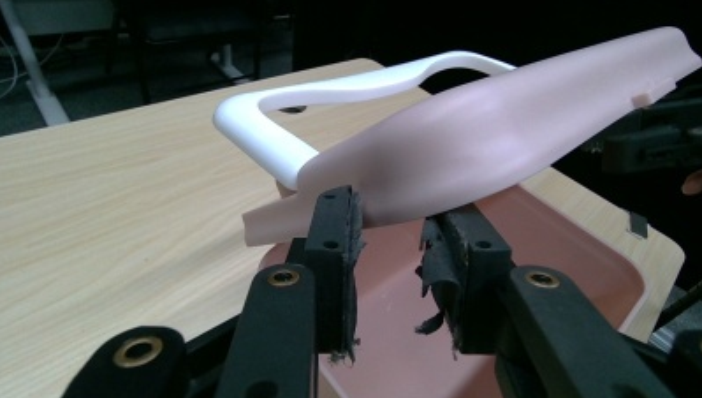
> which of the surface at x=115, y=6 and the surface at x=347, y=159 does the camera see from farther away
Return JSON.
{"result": "surface at x=115, y=6"}
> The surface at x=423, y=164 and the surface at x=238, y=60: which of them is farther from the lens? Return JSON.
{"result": "surface at x=238, y=60"}
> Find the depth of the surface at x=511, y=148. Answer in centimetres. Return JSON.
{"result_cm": 8.6}
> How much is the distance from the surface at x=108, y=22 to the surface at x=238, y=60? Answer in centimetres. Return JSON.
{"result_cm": 59.8}
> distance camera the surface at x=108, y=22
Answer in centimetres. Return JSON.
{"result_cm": 142.6}
